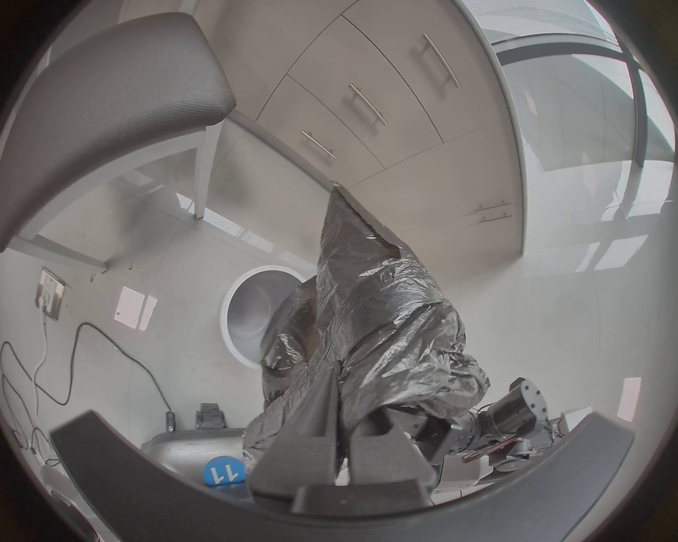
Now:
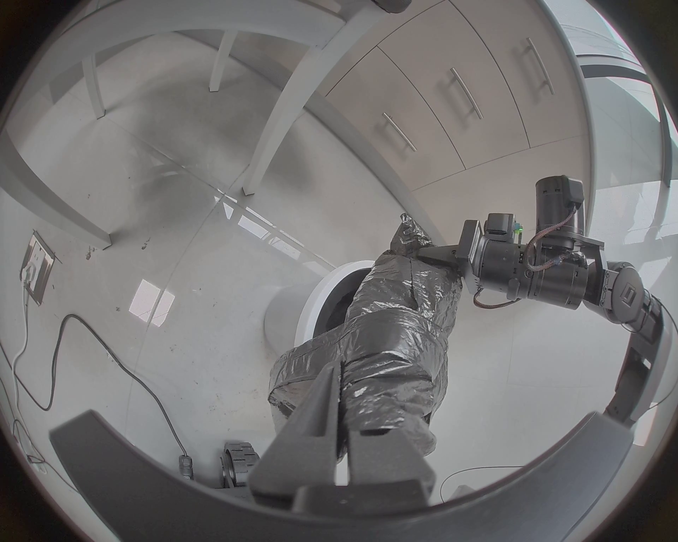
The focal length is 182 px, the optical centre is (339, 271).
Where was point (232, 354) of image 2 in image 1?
[199, 336]
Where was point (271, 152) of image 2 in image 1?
[204, 194]
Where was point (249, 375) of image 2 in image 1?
[213, 351]
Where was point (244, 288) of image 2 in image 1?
[203, 288]
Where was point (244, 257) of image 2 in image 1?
[201, 265]
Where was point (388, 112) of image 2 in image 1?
[308, 128]
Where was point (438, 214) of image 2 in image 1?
[372, 208]
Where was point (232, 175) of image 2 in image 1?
[186, 204]
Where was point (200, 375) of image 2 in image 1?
[179, 353]
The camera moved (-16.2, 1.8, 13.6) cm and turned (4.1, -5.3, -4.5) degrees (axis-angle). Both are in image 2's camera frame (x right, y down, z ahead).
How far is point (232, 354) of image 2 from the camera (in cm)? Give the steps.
In image 1: (199, 336)
Lens distortion: too large to triangulate
Depth by eye ≈ 33.2 cm
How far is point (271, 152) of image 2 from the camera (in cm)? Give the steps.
In image 1: (204, 194)
Lens distortion: too large to triangulate
Depth by eye ≈ 26.5 cm
